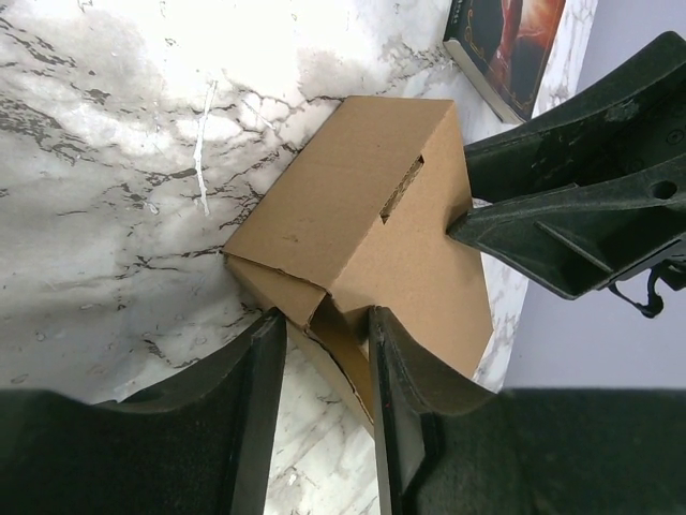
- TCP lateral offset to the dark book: right 0.11m
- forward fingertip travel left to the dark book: 0.22m
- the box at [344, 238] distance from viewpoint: 0.13m
